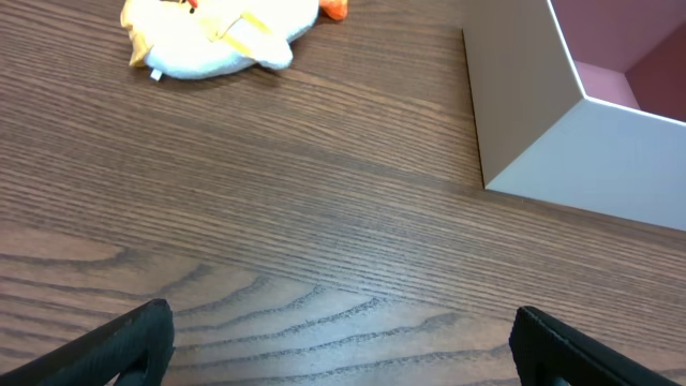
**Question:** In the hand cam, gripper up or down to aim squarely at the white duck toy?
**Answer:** Up

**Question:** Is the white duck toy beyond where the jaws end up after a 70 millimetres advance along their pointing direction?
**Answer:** Yes

